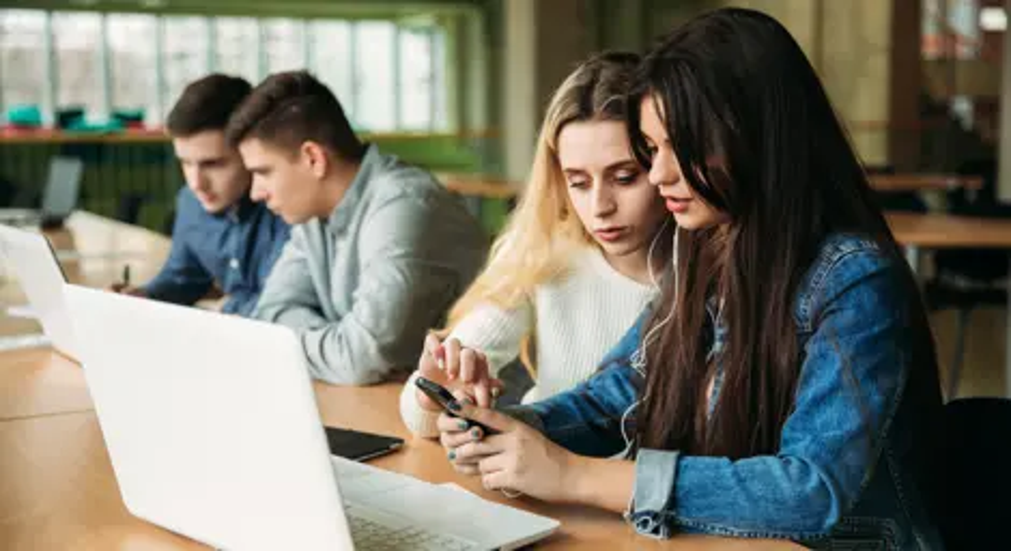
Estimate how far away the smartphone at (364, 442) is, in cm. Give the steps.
Edges: (324, 429), (404, 443)
Actual span across the view ≈ 11.4 cm
Apparent span = √((404 - 324)² + (443 - 429)²) = 81 px
Focal length ≈ 1260 px
Depth = focal length · actual span / apparent span = 1260 · 11.4 / 81 = 177.3 cm
